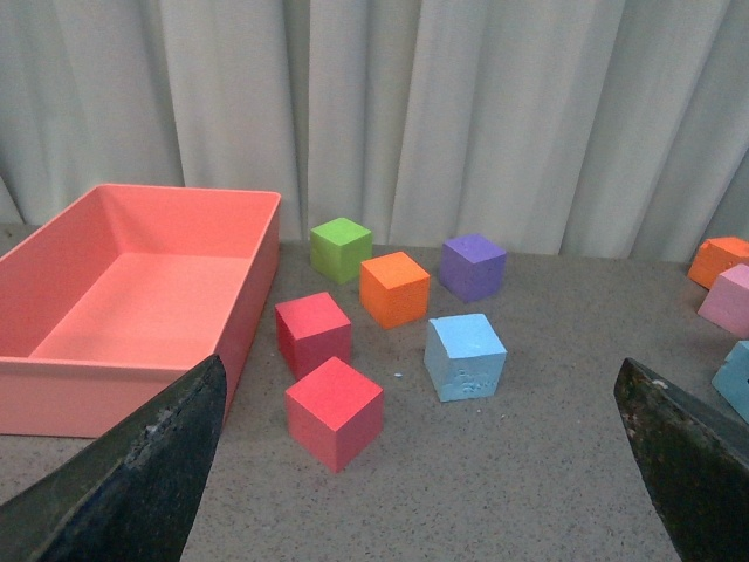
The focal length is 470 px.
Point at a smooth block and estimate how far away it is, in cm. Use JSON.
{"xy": [334, 406], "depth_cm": 37.5}
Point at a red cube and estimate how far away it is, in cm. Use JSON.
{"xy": [313, 328], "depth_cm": 45.5}
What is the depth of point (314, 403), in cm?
37.8
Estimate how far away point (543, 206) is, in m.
0.678
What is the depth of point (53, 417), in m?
0.385
